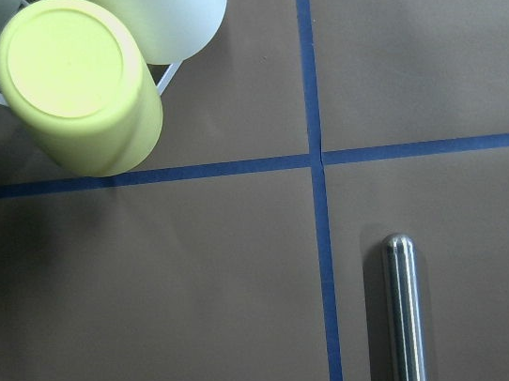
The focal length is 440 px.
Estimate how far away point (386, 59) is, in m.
0.32
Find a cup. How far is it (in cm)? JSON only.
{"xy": [75, 80], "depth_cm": 17.5}
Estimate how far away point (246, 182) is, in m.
0.33
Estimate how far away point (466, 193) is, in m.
0.32
